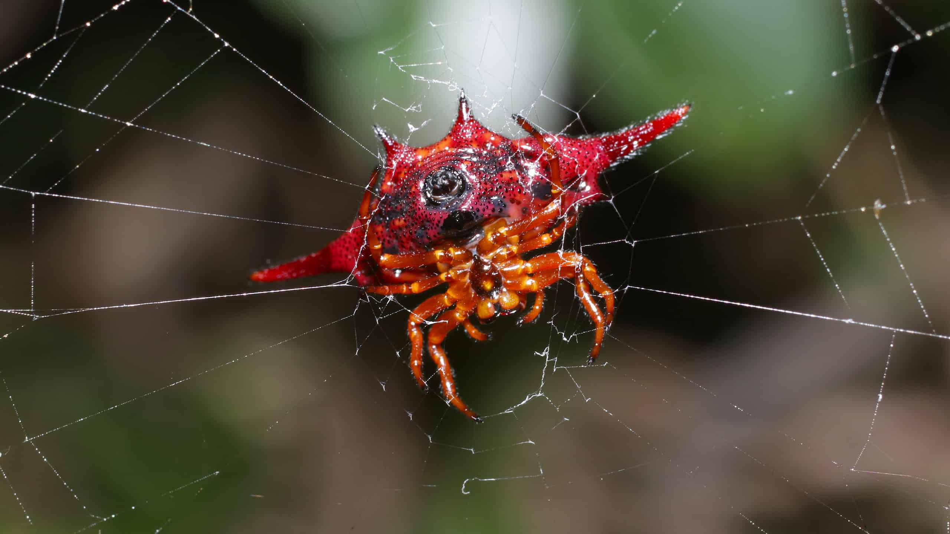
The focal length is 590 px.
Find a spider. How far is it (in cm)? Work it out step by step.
Location: (479, 229)
Edges: (251, 278), (688, 111)
Span in pixels = sqrt((688 - 251)^2 + (278 - 111)^2) = 468 px
True span ≈ 1.7 cm
Depth = focal length * true span / span in pixels = 590 * 1.7 / 468 = 2.1 cm
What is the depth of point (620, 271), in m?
0.027
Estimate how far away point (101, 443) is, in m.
0.027
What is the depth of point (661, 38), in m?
0.023
